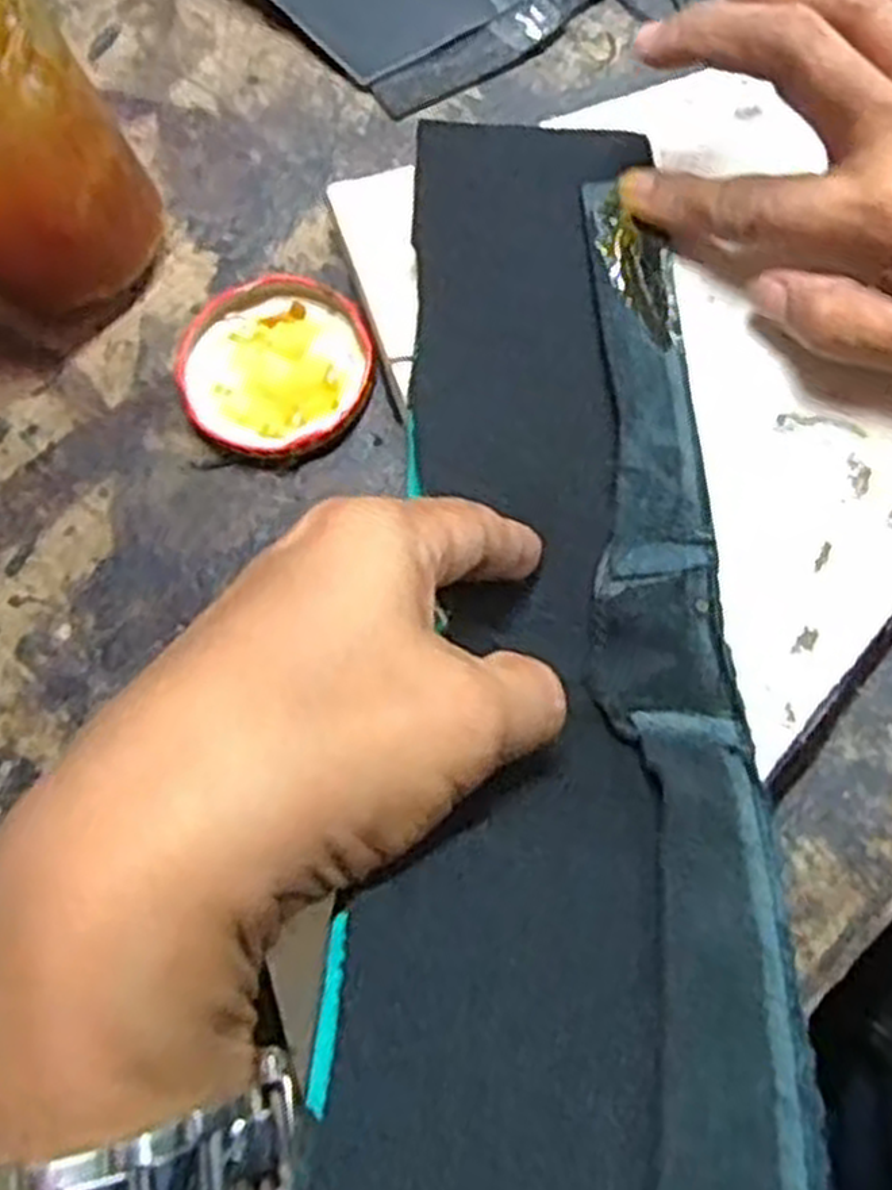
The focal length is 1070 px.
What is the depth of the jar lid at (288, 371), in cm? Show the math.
Edge pixels: (173, 369), (377, 369)
Physical size ≈ 6.5 cm
Size in the image = 377 - 173 = 204 px
Depth = focal length * physical size / size in the image = 1070 * 6.5 / 204 = 34.1 cm
